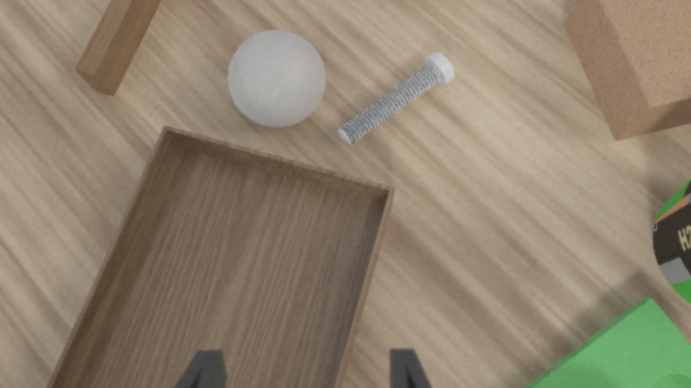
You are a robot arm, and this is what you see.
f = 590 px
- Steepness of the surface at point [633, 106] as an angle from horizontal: 90 degrees
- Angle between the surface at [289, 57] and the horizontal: 22 degrees
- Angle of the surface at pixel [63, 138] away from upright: 90 degrees
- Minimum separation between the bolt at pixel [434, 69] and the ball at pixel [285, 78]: 13 mm
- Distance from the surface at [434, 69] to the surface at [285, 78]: 72 mm
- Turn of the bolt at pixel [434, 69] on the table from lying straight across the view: 37 degrees
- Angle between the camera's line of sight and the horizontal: 73 degrees
